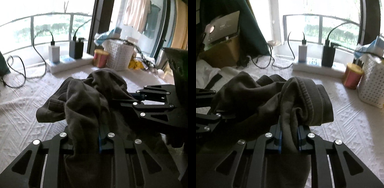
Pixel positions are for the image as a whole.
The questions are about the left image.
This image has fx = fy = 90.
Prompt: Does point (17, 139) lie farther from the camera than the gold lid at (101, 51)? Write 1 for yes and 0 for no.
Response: 0

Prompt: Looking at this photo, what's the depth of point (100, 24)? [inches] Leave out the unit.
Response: 12.4

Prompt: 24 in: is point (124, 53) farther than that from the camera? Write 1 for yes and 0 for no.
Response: 0

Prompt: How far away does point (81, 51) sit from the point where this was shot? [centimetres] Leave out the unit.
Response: 29.8

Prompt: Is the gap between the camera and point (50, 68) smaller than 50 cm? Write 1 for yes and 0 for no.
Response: 1

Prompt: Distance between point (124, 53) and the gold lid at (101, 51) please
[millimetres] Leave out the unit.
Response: 87

